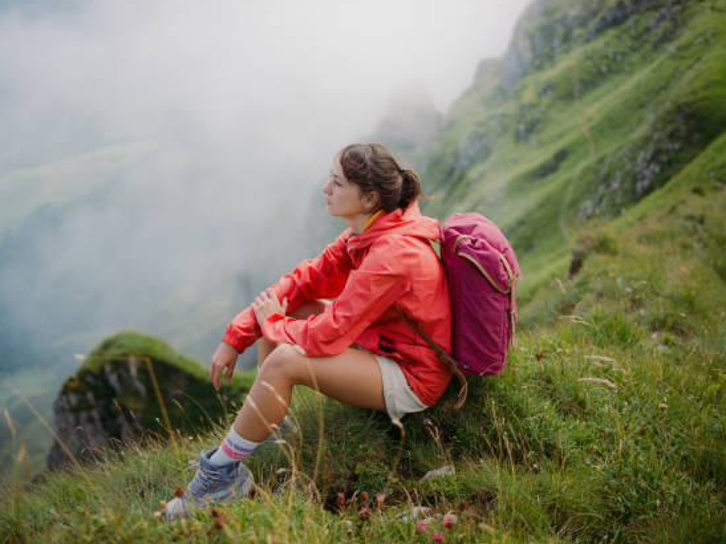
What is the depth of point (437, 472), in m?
3.910
